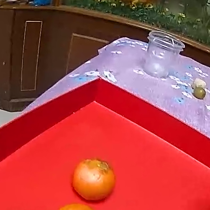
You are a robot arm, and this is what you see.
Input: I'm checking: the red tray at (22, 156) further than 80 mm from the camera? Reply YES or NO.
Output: YES
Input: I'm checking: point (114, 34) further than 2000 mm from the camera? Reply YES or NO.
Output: NO
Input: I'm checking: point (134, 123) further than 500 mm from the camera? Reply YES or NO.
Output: NO
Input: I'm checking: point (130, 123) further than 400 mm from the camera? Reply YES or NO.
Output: NO
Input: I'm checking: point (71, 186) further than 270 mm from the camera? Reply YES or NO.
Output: NO
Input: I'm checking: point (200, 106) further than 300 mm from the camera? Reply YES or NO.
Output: YES
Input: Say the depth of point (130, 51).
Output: about 578 mm
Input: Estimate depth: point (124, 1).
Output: about 1301 mm
